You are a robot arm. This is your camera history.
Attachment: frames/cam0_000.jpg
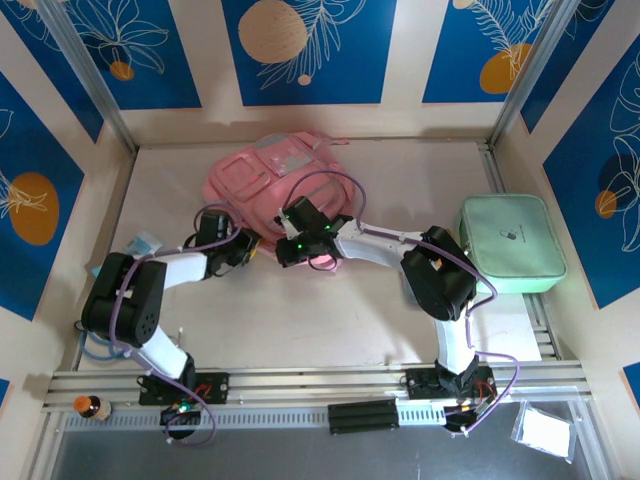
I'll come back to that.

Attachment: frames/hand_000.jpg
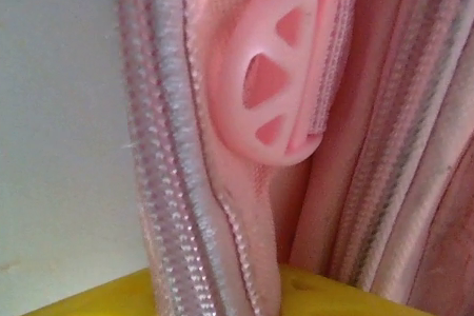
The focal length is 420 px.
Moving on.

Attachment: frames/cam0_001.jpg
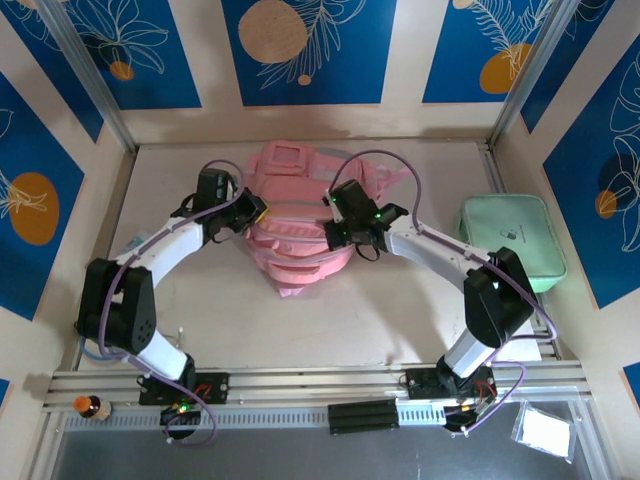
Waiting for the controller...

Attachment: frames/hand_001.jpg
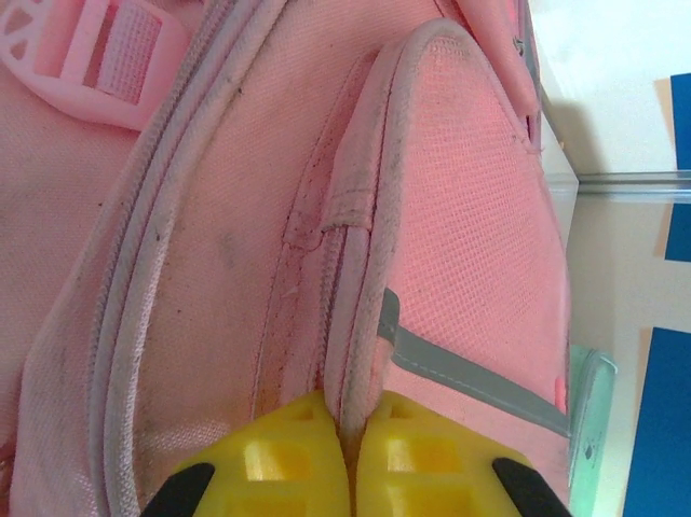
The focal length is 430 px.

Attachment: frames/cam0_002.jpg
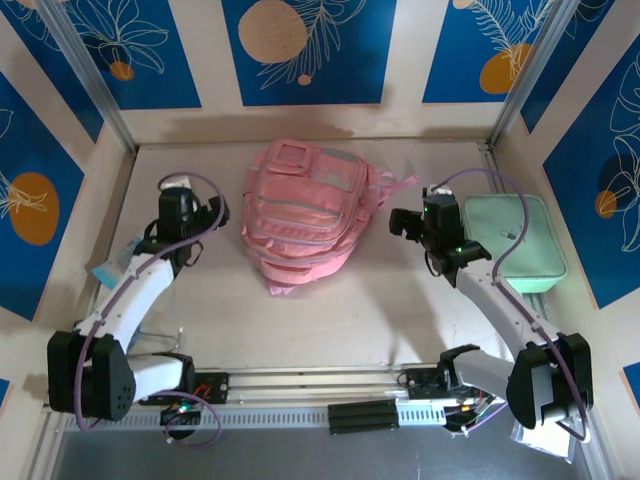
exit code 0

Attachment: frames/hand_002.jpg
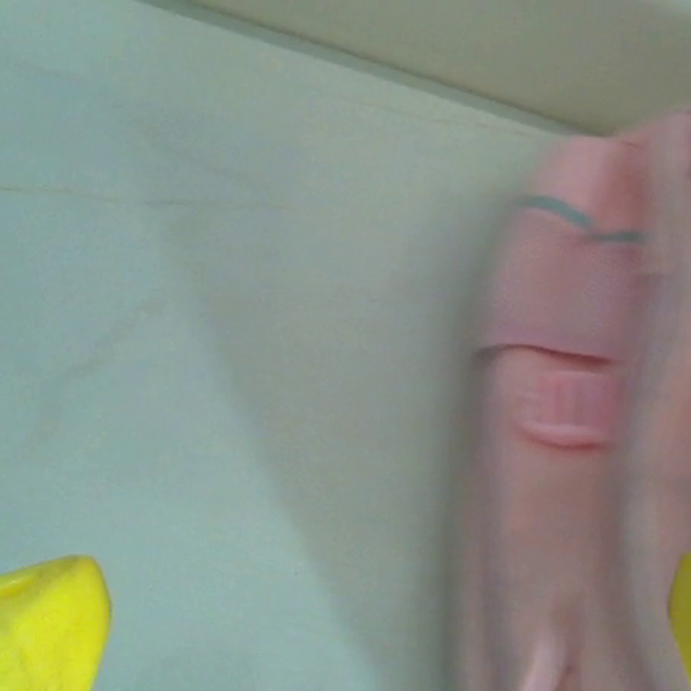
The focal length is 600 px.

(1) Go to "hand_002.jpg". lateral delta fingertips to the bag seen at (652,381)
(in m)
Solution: Probably 0.097 m to the right.
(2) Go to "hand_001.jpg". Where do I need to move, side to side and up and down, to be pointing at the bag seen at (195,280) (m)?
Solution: Move 0.036 m to the left and 0.026 m up to align with the bag seen at (195,280).
